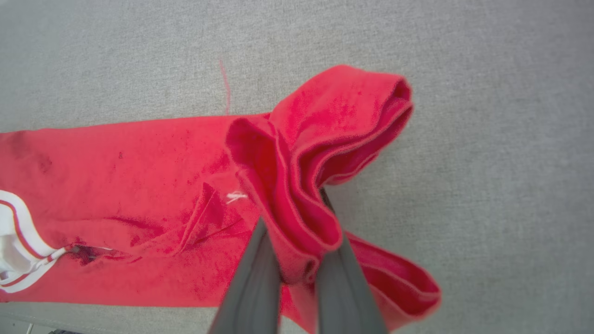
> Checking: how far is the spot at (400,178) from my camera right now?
0.150 m
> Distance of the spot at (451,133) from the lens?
0.149 m
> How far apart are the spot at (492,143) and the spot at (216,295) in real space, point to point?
0.209 m
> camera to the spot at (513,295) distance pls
0.133 m
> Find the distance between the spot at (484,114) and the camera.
0.148 m
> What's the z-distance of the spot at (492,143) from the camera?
0.144 m
